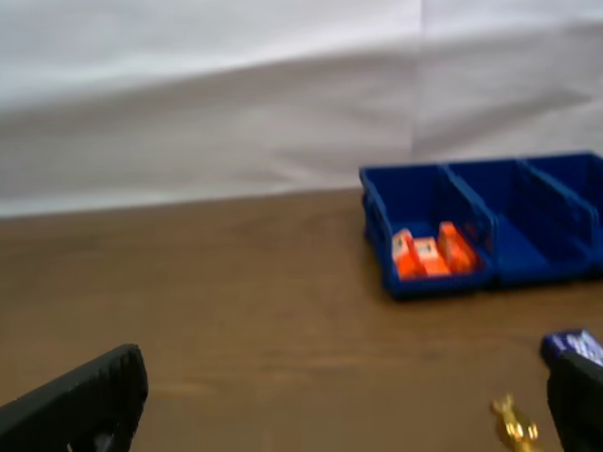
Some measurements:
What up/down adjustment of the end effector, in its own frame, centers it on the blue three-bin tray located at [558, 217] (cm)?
down 11.6
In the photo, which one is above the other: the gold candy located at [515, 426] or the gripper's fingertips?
the gripper's fingertips
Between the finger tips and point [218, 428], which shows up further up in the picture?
the finger tips
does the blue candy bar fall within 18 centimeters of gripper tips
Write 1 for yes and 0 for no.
0
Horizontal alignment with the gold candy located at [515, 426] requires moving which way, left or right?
right
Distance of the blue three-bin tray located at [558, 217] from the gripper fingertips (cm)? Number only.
40.8
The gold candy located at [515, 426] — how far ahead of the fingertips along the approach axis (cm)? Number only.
12.3
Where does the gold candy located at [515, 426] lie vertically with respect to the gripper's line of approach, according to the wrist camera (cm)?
down 17.3
